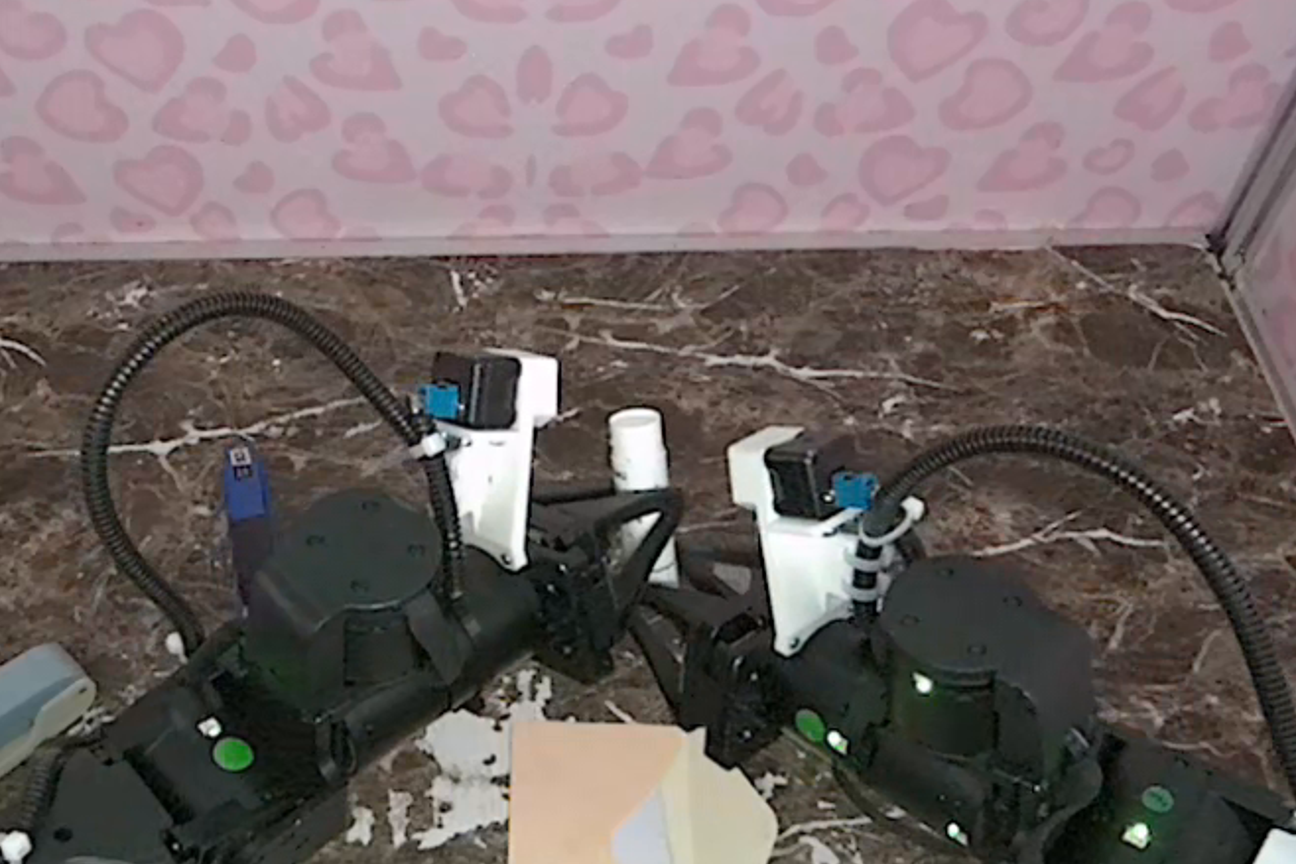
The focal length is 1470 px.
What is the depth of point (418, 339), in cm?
117.5
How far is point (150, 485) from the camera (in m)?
1.086
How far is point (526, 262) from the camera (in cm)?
123.2
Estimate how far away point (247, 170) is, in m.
1.213
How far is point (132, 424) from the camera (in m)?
1.124
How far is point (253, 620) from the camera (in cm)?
55.5
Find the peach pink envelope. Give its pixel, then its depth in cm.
(631, 861), 90.2 cm
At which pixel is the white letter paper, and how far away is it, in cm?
(639, 841), 90.2 cm
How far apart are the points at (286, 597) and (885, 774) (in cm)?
26.0
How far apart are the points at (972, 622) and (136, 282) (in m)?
0.833
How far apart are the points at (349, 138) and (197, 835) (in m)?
0.743
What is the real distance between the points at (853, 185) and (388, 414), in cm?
73.8
